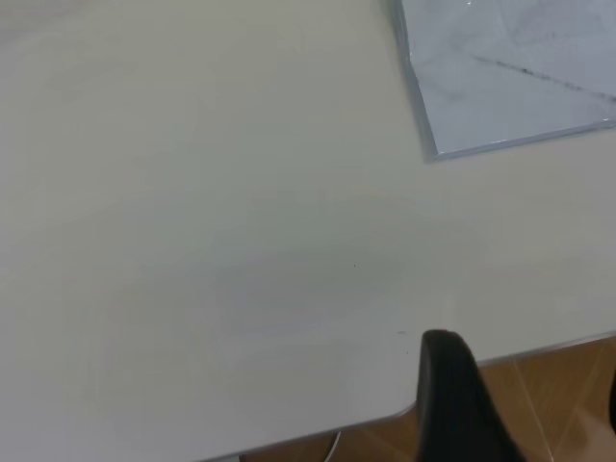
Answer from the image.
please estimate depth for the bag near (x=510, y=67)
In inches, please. 21.9 in.
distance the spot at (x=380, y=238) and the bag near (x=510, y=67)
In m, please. 0.216 m.
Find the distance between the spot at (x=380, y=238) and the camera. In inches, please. 19.3 in.
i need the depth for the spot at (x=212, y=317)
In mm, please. 469 mm.
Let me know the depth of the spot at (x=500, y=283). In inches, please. 18.5 in.
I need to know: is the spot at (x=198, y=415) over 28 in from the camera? No.
